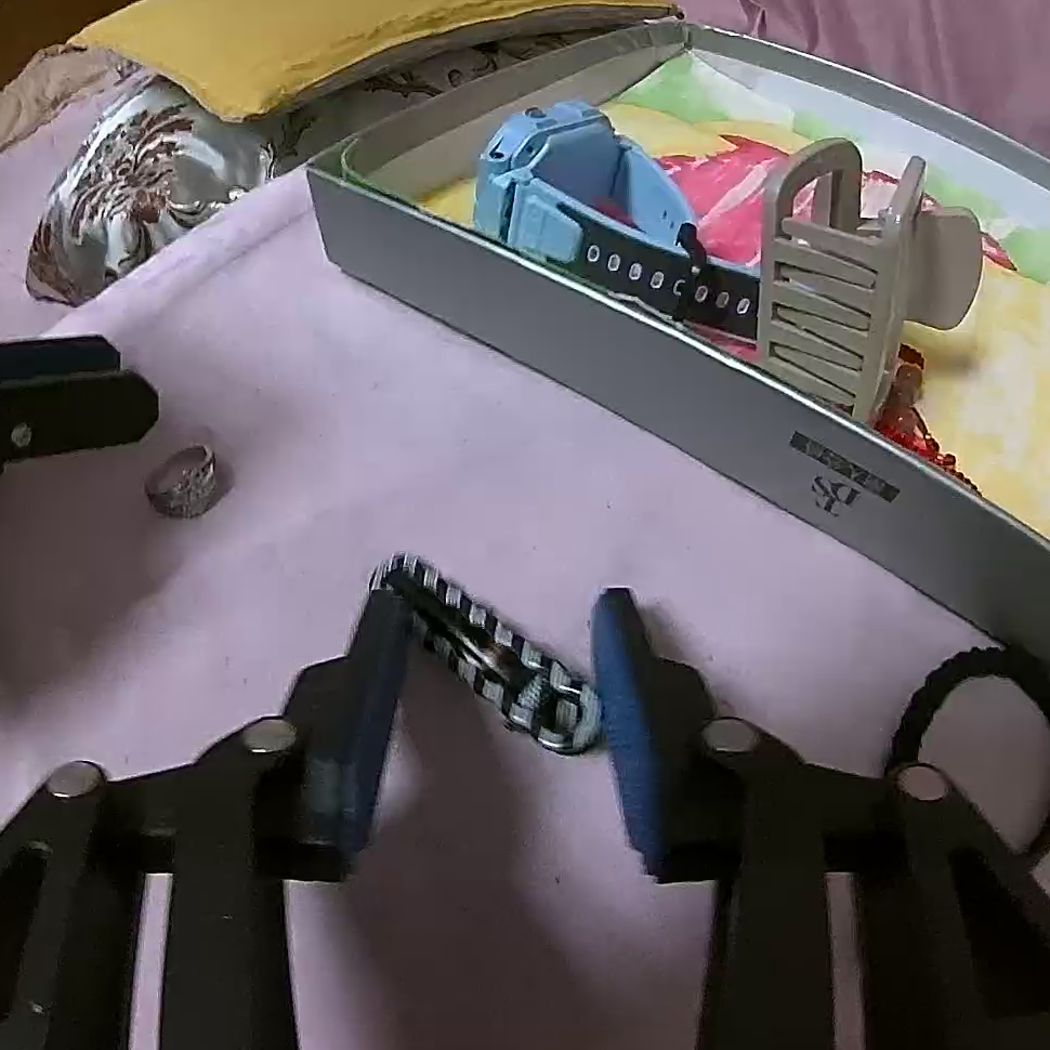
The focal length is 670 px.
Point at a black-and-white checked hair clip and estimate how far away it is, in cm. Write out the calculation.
Pixel: (487, 654)
Edges: (467, 684), (511, 625)
Apparent size = √((511 − 467)² + (684 − 625)²) = 74 px
Physical size ≈ 1.4 cm
Distance from the camera = focal length × physical size / apparent size = 670 × 1.4 / 74 = 12.7 cm
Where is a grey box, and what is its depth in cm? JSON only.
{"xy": [595, 318], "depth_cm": 13.6}
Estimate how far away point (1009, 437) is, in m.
0.142
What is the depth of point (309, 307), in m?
0.195
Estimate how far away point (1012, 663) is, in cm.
10.4
